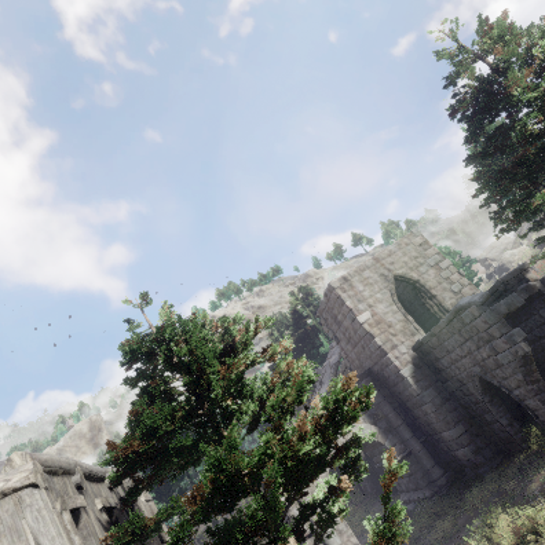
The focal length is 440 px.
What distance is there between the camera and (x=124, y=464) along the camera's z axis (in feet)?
28.6

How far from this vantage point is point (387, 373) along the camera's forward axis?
72.6ft

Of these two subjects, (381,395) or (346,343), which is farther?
(346,343)

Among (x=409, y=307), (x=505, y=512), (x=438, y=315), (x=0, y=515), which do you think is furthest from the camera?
(x=409, y=307)

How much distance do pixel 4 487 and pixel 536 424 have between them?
62.4ft

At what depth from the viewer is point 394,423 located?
22164mm

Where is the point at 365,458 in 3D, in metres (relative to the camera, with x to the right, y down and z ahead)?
(5.60, 11.49, 29.63)

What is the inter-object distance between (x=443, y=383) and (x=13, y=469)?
1785cm

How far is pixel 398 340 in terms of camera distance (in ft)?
70.2

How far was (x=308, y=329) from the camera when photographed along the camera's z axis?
59.1 m

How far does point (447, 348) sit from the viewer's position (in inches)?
743

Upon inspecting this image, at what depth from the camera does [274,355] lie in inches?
404

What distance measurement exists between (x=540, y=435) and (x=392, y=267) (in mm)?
9007

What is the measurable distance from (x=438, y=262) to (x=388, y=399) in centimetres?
728

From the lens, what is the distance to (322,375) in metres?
34.9

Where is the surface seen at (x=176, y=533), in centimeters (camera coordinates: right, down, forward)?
(-153, 400, 712)

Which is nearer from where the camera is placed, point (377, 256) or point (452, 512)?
point (452, 512)

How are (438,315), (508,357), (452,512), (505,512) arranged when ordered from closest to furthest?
(505,512) < (508,357) < (452,512) < (438,315)

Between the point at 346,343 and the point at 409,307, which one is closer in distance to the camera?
the point at 346,343

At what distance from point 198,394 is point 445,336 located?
12.0 m

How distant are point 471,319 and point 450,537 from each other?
7653 mm

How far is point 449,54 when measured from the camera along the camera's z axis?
15.7 m

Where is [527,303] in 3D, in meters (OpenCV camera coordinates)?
(9.84, 1.08, 18.55)
